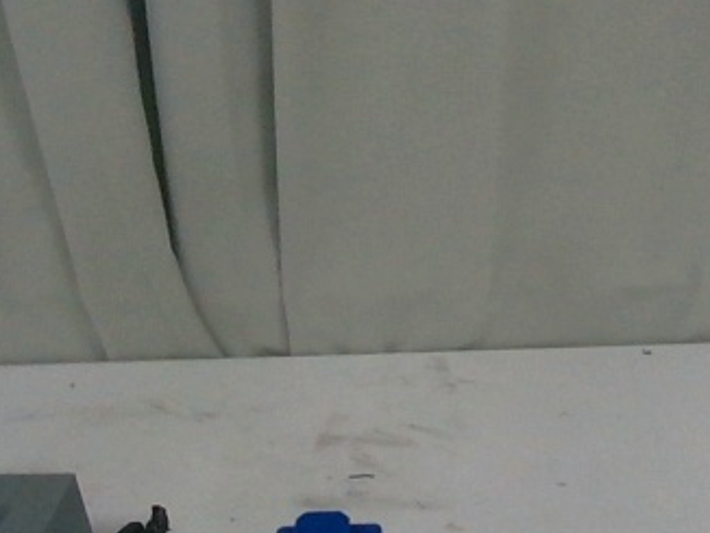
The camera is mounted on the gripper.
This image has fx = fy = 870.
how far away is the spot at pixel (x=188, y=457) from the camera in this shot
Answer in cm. 52cm.
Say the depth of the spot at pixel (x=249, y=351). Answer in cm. 61cm.
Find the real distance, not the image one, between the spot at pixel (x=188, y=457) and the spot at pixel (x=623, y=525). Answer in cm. 26cm.
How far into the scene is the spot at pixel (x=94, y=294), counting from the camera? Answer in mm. 571mm.
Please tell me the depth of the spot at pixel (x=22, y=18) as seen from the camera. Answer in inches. 19in.
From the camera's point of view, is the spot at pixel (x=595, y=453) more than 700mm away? No.
